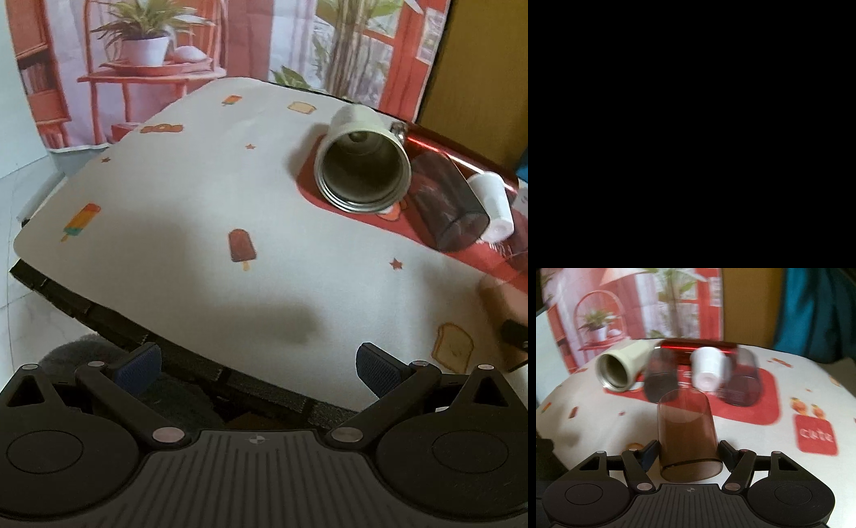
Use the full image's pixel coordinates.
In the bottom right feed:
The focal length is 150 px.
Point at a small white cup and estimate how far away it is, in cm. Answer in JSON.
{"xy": [707, 372], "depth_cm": 22.9}
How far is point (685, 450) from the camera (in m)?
0.110
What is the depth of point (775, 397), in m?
0.240
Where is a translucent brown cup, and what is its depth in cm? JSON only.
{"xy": [687, 438], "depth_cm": 11.5}
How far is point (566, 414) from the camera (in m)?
0.249
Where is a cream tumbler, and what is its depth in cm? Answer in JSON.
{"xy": [620, 370], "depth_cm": 30.4}
